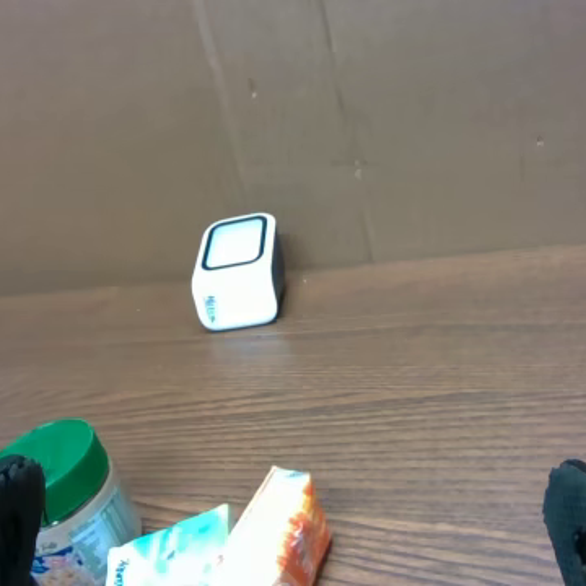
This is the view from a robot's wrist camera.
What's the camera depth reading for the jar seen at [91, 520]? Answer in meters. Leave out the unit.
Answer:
0.283
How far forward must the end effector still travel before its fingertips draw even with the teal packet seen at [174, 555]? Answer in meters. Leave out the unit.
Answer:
0.124
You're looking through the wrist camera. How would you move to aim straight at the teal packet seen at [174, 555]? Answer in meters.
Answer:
left: 0.066, down: 0.174
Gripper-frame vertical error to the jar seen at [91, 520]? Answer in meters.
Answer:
down: 0.158
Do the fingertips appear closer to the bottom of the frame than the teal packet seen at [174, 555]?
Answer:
no
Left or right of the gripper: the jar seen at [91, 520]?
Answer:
left
